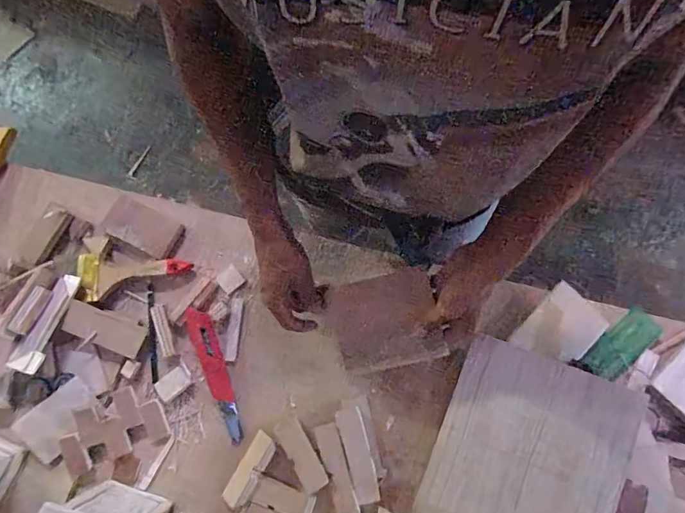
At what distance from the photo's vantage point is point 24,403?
22.48 inches

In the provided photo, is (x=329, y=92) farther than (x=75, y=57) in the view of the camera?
No

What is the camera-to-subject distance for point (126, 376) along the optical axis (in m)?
0.590

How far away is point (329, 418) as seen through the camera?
0.589m

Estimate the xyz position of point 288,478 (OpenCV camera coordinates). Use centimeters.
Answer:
(-6.9, 28.4, 56.7)

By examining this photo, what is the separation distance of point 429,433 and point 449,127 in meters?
0.425

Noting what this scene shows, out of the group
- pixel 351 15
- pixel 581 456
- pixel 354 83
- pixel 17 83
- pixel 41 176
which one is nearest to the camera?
pixel 351 15

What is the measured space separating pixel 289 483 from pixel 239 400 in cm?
12.3

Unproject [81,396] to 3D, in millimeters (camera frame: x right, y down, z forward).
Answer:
(-345, 186, 580)

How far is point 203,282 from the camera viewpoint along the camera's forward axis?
622 millimetres

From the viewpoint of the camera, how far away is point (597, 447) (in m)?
0.531

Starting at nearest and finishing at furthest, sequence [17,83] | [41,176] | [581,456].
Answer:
[581,456] < [41,176] < [17,83]

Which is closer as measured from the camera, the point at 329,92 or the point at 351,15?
the point at 351,15

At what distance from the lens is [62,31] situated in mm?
1679

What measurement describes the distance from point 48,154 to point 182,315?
4.163 feet

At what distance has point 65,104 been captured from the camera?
1.590m

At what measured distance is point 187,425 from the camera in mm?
588

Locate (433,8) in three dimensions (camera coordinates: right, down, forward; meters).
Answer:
(0.046, -0.126, 0.227)

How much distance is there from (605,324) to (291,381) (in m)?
0.430

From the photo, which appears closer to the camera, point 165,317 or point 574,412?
point 574,412

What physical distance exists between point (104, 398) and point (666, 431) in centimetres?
72.9

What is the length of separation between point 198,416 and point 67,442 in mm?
165

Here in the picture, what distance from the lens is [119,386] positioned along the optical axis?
0.595m
